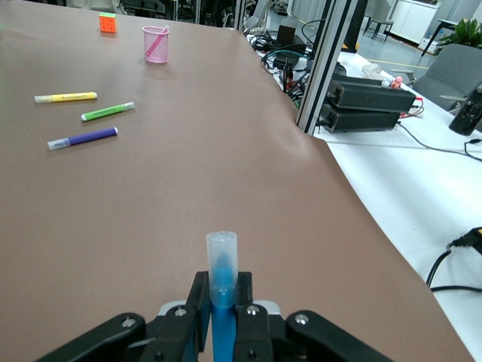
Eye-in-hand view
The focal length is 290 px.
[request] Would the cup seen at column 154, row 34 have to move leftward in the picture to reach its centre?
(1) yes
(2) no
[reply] (2)
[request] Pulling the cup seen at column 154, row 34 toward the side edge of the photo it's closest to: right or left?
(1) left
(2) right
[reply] (1)
